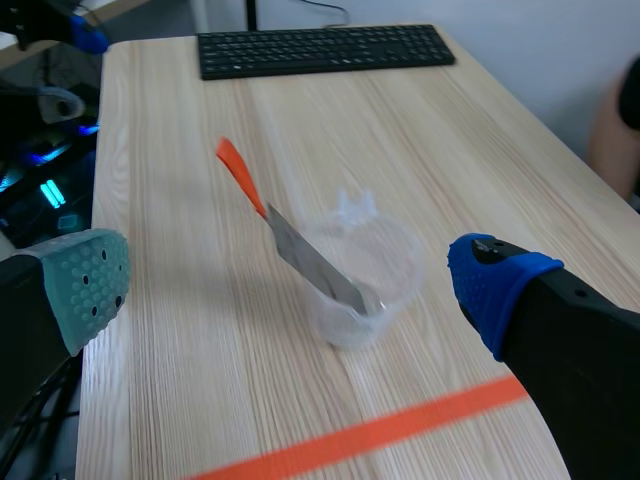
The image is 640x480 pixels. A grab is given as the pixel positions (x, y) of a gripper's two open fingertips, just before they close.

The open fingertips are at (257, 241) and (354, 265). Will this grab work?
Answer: Yes

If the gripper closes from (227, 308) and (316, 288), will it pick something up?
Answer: No

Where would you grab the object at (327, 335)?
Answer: [[293, 311], [343, 255]]

